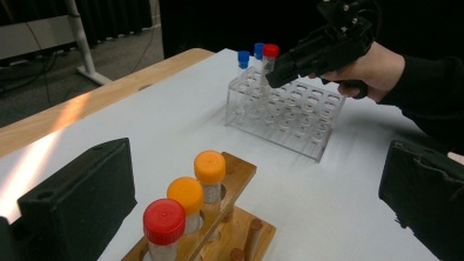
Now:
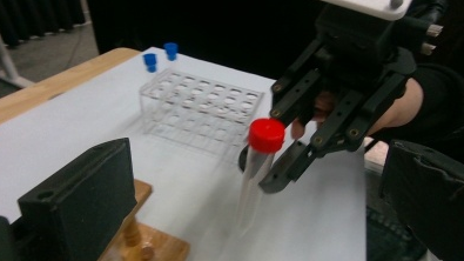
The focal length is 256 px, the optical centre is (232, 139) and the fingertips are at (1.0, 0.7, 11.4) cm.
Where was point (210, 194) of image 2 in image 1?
[290, 186]
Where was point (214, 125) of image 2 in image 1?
[295, 122]
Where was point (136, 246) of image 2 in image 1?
[229, 222]
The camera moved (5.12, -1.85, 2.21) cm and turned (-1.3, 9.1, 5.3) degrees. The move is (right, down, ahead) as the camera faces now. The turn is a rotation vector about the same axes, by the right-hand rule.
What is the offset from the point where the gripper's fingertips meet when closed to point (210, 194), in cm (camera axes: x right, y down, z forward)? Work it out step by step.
Match in image 1: (290, 186)
Lens distortion: small
Without the rotation = (290, 186) rotated by (1.3, -9.1, -5.3) degrees = (252, 175)
Disparity in x = 252 - 210 = 42 px
Pixels from centre = 252 - 232 = 20 px
Depth = (focal length * move right - pixels from centre * move ahead) / disparity = (256 * 5.12 - 20 * 2.21) / 42 = (1310.72 - 44.2) / 42 = 1266.52 / 42 = 30.2 cm
Right of the camera = (x - centre x) * depth / focal length = (210 - 232) * 30.2 / 256 = -2.6 cm
Down from the camera = (y - centre y) * depth / focal length = (194 - 139) * 30.2 / 256 = 6.5 cm
Offset = (right, down, depth) - fingertips = (-2.6, 6.5, 30.2) - (1.0, 0.7, 11.4) = (-3.6, 5.8, 18.8) cm
Between the fingers? no
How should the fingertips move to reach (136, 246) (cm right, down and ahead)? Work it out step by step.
Match in image 1: (229, 222)
Lens distortion: small
Without the rotation = (229, 222) rotated by (1.3, -9.1, -5.3) degrees = (196, 218)
Disparity in x = 196 - 136 = 60 px
Pixels from centre = 196 - 232 = -36 px
Depth = (focal length * move right - pixels from centre * move ahead) / disparity = (256 * 5.12 - (-36) * 2.21) / 60 = (1310.72 - (-79.56)) / 60 = 1390.28 / 60 = 23.2 cm
Right of the camera = (x - centre x) * depth / focal length = (136 - 232) * 23.2 / 256 = -8.7 cm
Down from the camera = (y - centre y) * depth / focal length = (246 - 139) * 23.2 / 256 = 9.7 cm
Offset = (right, down, depth) - fingertips = (-8.7, 9.7, 23.2) - (1.0, 0.7, 11.4) = (-9.7, 9.0, 11.8) cm
Between the fingers? no
